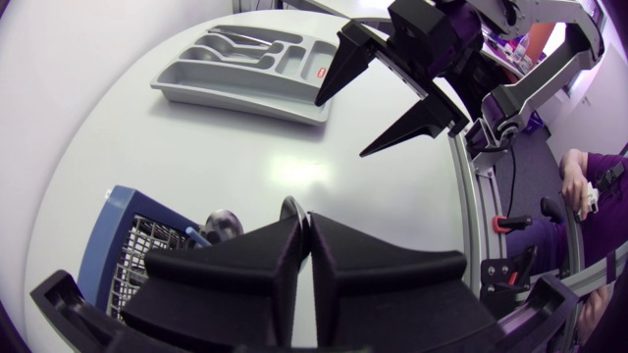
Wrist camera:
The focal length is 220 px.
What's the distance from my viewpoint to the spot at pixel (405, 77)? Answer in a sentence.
The spot at pixel (405, 77) sits about 7.6 inches away.
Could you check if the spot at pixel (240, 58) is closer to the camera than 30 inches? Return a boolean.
True
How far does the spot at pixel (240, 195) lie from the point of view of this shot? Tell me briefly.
Depth: 12.0 inches.
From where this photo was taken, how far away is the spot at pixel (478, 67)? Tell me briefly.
52.2 inches, roughly.
